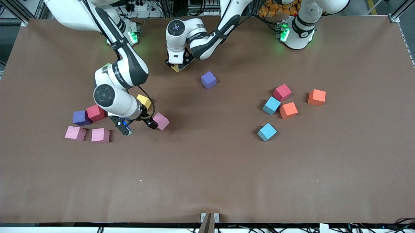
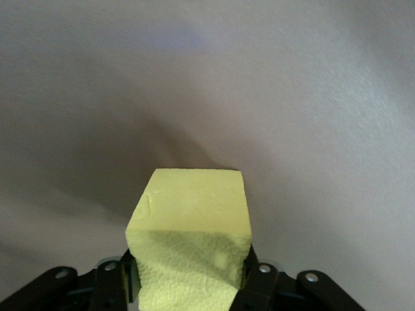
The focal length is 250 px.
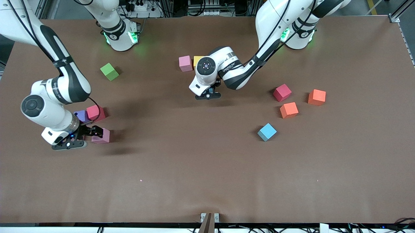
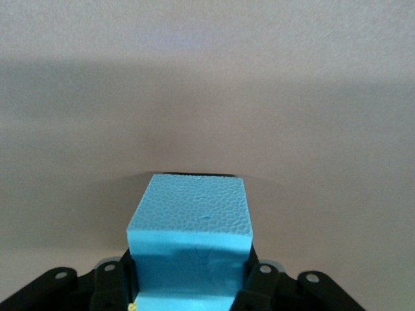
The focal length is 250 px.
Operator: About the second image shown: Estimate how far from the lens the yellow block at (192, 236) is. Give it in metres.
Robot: Along the camera's viewing axis, the yellow block at (192, 236) is 0.117 metres out.
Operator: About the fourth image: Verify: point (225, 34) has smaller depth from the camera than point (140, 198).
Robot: yes
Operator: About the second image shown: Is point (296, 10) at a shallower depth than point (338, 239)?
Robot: yes
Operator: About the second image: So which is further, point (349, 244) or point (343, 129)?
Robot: Of point (349, 244) and point (343, 129), the more distant from the viewpoint is point (349, 244).
